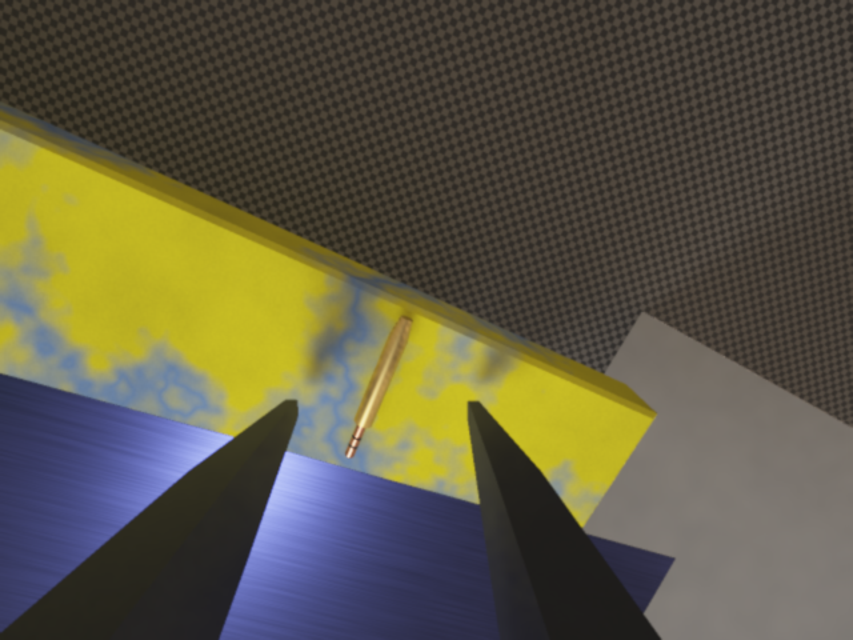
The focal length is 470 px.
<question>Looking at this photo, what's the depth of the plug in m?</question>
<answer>0.152 m</answer>
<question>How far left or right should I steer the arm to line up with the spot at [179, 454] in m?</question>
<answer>left: 0.073 m</answer>
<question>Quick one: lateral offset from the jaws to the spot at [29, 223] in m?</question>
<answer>left: 0.106 m</answer>
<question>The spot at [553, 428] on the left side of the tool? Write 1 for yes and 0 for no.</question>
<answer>0</answer>
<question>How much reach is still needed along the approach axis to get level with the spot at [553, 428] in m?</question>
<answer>0.010 m</answer>
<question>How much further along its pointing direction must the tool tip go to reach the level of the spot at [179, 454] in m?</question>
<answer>0.009 m</answer>
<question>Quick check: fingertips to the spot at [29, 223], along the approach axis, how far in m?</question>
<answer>0.011 m</answer>
